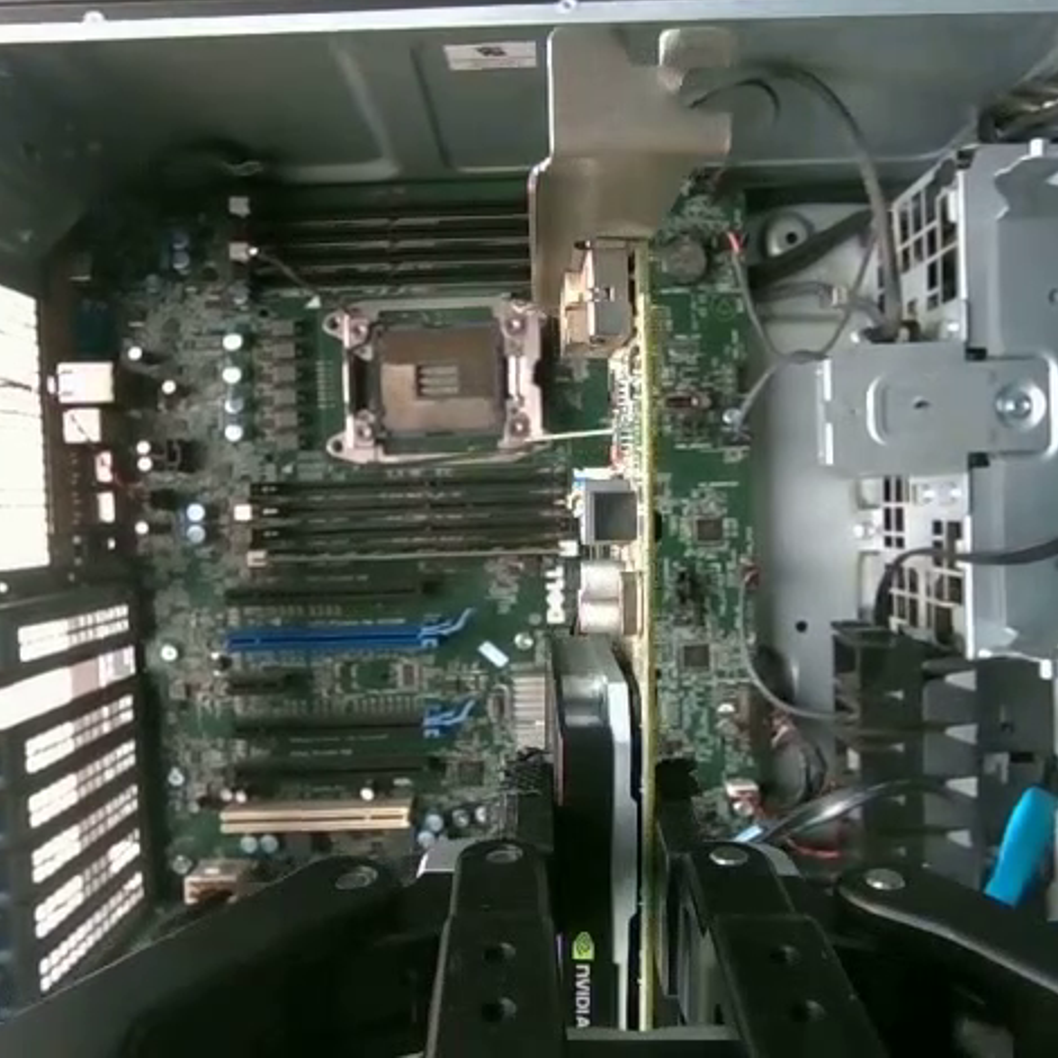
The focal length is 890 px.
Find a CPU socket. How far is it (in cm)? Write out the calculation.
Location: (435, 370)
Edge pixels: (346, 383), (535, 378)
Size in pixels = √((535 - 346)² + (383 - 378)²) = 189 px
Actual size ≈ 8.6 cm
Depth = focal length × actual size / size in pixels = 890 × 8.6 / 189 = 40.5 cm
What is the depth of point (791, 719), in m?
0.41
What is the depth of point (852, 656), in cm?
34.7
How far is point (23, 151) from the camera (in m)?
0.32
